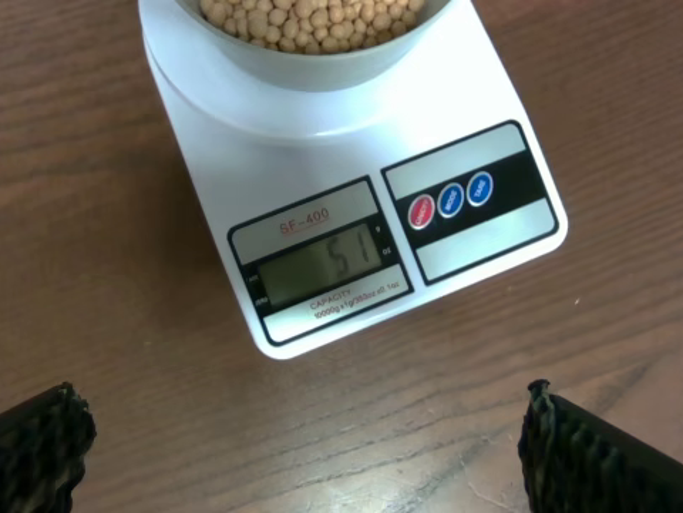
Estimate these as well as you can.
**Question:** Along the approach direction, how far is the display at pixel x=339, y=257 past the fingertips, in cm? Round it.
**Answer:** 11 cm

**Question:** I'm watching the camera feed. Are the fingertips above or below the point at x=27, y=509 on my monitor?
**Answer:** Above

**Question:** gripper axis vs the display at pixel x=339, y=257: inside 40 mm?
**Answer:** Yes

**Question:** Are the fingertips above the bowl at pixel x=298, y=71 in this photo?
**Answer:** No

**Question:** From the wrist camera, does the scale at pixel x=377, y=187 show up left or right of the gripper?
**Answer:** Right

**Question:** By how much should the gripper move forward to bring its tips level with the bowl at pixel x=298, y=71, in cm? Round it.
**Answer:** 11 cm

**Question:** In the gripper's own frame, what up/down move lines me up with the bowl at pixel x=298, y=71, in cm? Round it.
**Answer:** 6 cm up

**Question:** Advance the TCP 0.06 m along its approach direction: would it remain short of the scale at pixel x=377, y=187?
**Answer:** Yes

